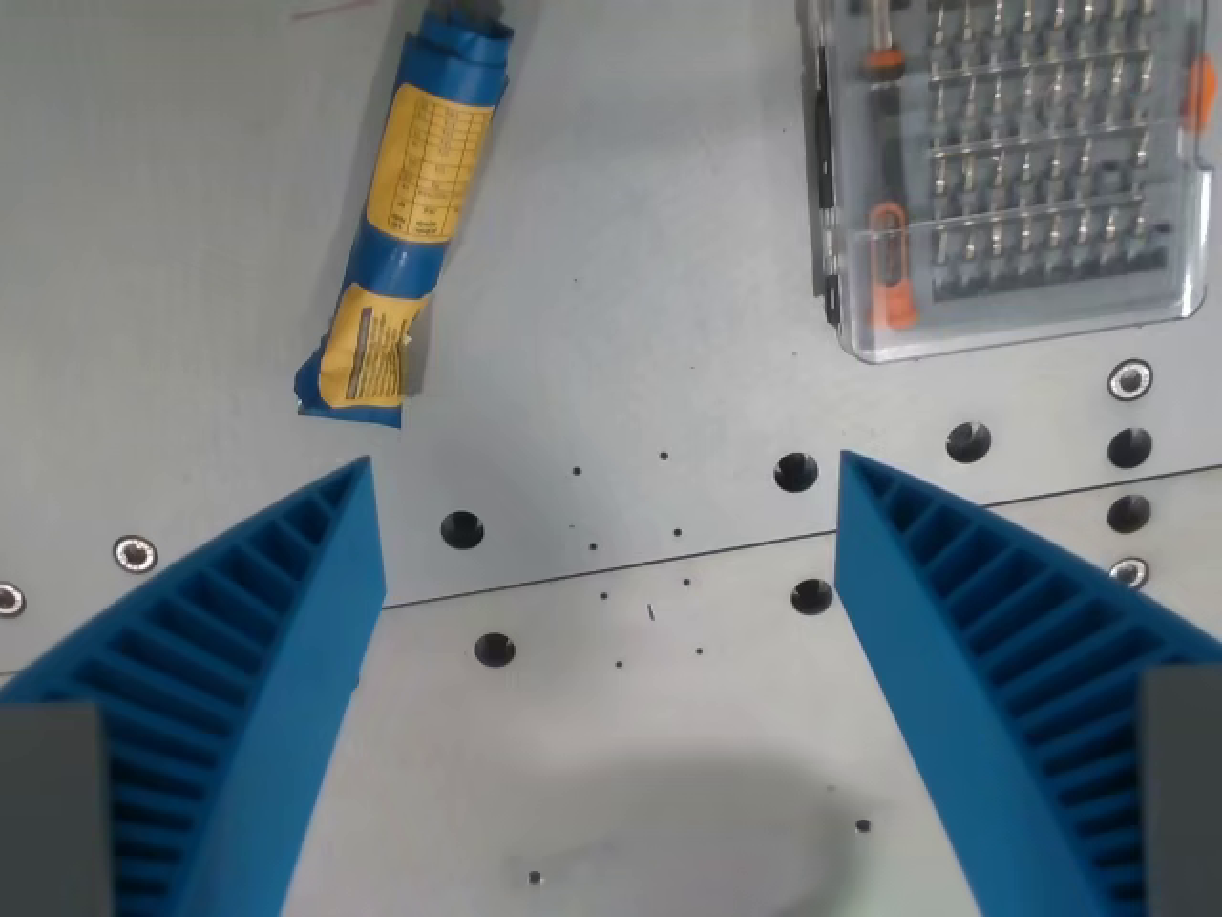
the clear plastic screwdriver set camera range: 41.1 cm.
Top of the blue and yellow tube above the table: 3.6 cm.
